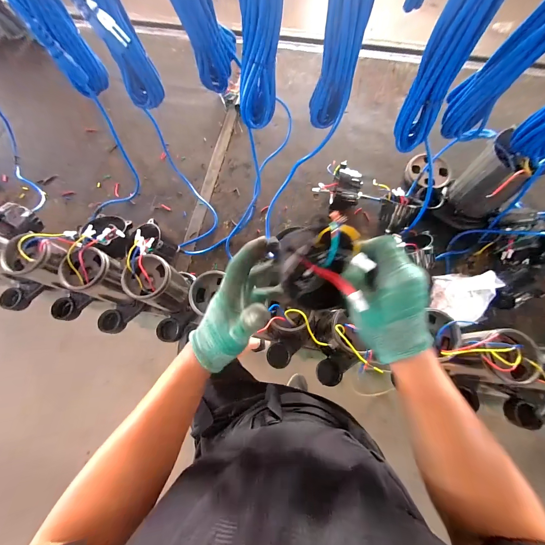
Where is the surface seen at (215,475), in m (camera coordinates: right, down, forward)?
(-0.061, 0.214, 0.270)

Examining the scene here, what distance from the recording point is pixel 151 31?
0.98 m

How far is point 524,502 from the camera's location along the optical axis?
0.845 ft

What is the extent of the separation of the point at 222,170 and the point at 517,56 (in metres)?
0.64

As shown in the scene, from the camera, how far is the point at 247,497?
0.782 feet

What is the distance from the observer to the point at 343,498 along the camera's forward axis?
237mm

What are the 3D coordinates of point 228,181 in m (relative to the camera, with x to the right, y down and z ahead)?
(-0.131, -0.268, 0.756)

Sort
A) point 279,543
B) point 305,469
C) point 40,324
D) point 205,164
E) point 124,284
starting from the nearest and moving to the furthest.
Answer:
1. point 279,543
2. point 305,469
3. point 124,284
4. point 205,164
5. point 40,324

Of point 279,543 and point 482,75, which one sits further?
point 482,75

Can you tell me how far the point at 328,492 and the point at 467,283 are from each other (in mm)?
506

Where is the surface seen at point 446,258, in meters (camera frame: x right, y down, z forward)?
(0.438, -0.034, 0.642)

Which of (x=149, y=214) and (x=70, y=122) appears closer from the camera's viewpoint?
(x=149, y=214)

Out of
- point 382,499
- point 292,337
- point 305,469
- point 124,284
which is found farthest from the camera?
point 292,337

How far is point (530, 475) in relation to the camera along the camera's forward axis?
1.06 meters

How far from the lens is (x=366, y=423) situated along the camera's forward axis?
107.8cm

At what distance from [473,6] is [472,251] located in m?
0.53

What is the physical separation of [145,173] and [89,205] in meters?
0.18

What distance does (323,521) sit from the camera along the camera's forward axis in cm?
21.3

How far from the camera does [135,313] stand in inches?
24.65

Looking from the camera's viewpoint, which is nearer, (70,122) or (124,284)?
(124,284)

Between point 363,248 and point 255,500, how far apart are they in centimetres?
26.7

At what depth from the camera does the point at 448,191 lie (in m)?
0.67

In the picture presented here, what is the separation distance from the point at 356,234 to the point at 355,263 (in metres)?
0.04
